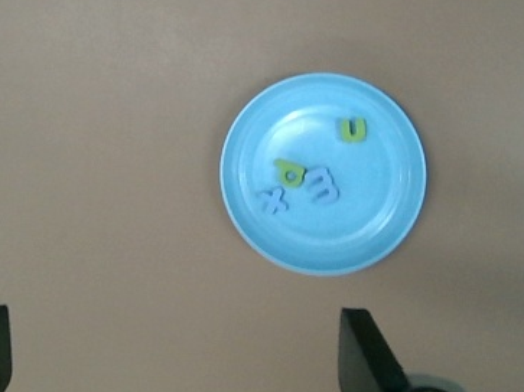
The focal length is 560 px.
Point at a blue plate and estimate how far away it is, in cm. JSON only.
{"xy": [322, 157], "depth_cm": 56.8}
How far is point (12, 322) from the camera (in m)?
0.65
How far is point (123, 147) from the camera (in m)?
0.62
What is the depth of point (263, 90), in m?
0.58
